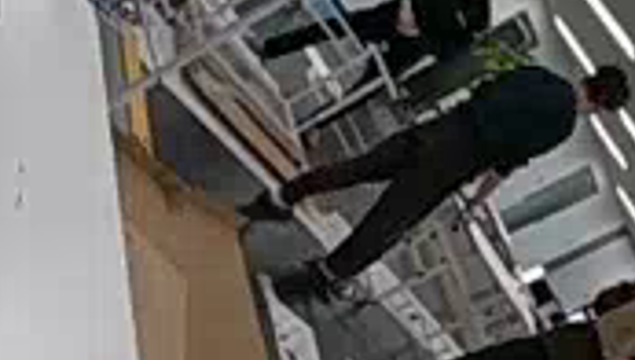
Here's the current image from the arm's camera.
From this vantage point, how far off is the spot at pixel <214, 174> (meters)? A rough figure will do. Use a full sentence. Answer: The range from the camera to the spot at pixel <214, 174> is 3.5m.
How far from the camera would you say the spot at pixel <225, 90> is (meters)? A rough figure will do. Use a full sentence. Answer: The spot at pixel <225, 90> has a depth from the camera of 4.0m.
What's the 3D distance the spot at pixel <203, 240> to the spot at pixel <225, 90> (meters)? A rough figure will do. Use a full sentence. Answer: distance from the spot at pixel <203, 240> to the spot at pixel <225, 90> is roughly 1.4m
